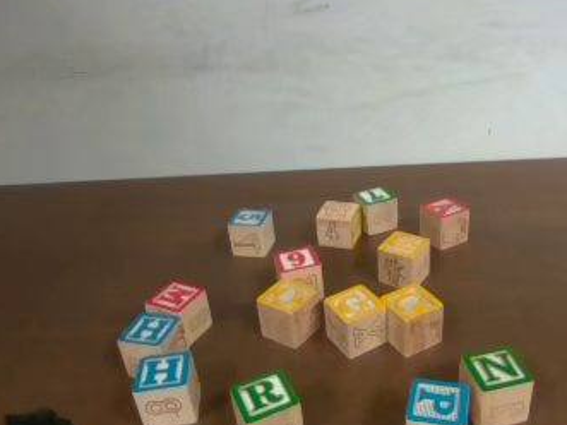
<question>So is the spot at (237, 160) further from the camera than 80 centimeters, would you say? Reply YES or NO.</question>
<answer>NO</answer>
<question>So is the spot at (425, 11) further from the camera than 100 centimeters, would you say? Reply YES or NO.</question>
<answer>NO</answer>
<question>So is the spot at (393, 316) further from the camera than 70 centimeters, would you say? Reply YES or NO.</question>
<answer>NO</answer>
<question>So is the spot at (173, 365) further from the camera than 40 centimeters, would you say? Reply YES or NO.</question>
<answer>NO</answer>
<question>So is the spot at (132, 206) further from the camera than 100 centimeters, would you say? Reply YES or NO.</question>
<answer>NO</answer>
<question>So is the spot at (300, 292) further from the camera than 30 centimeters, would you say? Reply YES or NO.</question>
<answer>YES</answer>
